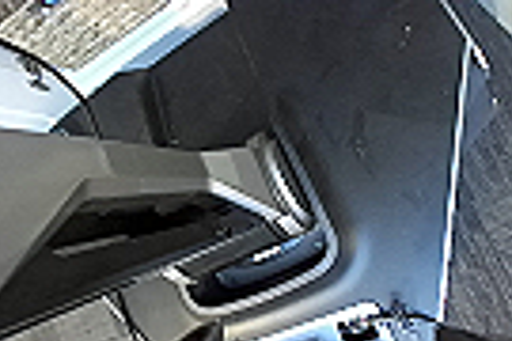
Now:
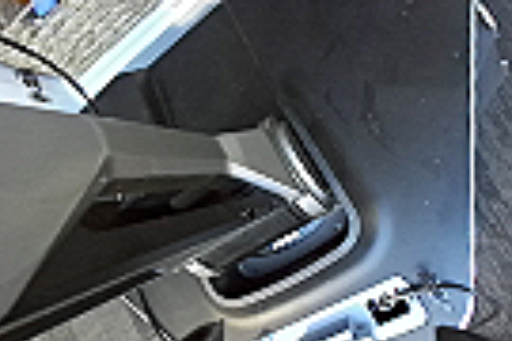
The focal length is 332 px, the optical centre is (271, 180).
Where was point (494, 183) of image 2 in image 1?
[478, 214]
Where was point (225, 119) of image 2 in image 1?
[219, 128]
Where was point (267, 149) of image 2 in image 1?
[252, 167]
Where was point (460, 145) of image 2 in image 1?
[442, 180]
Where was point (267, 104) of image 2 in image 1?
[260, 118]
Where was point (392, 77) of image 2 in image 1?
[383, 106]
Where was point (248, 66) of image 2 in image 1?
[246, 78]
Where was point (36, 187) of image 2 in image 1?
[4, 210]
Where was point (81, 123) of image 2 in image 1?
[60, 143]
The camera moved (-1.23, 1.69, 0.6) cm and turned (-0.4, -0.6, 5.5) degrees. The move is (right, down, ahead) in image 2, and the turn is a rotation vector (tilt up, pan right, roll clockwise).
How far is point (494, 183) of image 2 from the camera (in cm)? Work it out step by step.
In image 1: (478, 214)
Lens distortion: small
Without the rotation = (478, 214) rotated by (0.4, 0.6, -5.5) degrees = (485, 192)
Shift in x = 485 - 494 = -9 px, too small to triangulate
Estimated depth ≈ 61.5 cm
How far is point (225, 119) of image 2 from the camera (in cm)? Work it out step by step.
In image 1: (219, 128)
Lens distortion: small
Without the rotation = (219, 128) rotated by (0.4, 0.6, -5.5) degrees = (218, 131)
Shift in y = 131 - 119 = 12 px
Pixels from centre = 131 - 180 = -49 px
Depth = (focal length * move down - pixels from centre * move ahead) / shift = (332 * 1.69 - (-49) * 0.6) / 12 = (561.08 - (-29.4)) / 12 = 590.48 / 12 = 49.2 cm
